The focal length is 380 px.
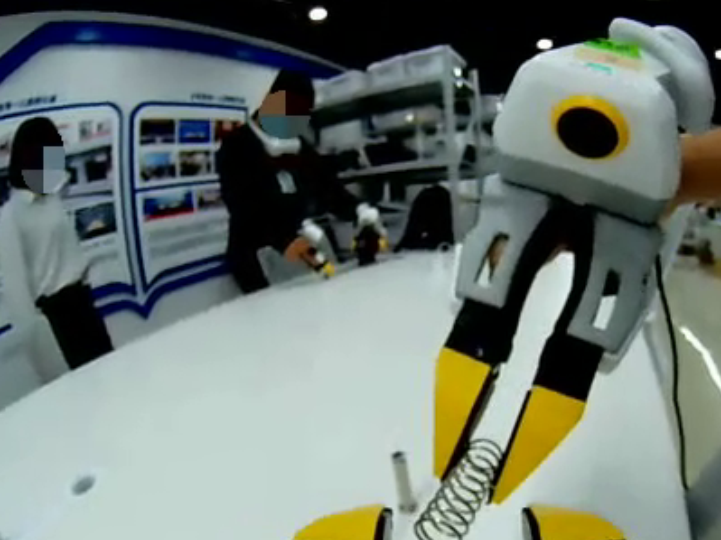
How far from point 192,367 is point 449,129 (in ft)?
6.174

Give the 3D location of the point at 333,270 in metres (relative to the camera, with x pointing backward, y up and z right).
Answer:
(-1.450, 0.001, -0.103)

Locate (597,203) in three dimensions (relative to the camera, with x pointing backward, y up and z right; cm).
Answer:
(-13.5, 3.1, 9.5)

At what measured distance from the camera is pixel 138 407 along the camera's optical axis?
20.89 inches

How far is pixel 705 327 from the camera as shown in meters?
2.042

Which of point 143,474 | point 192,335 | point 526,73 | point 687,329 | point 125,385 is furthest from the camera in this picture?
point 687,329

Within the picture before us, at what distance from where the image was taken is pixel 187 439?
0.424m

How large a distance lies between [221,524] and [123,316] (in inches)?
81.78

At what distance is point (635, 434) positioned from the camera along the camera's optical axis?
290mm

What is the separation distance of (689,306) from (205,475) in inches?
147.67

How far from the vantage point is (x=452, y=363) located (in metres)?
0.133

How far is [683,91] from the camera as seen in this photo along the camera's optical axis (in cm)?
9.2

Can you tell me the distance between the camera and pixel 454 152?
207.2cm

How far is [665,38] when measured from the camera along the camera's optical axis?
9.3 cm

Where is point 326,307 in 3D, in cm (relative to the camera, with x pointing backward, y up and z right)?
(-97.9, -9.5, -8.9)

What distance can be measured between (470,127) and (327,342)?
240.5 centimetres

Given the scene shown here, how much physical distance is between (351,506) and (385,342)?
399mm

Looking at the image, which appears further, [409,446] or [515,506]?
[409,446]

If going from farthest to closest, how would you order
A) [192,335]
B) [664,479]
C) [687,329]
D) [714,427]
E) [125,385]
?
[687,329]
[714,427]
[192,335]
[125,385]
[664,479]

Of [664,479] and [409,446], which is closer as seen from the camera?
[664,479]

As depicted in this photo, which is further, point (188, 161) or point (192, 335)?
point (188, 161)

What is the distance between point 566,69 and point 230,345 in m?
0.795

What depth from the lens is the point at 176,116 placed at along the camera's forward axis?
2.140 metres
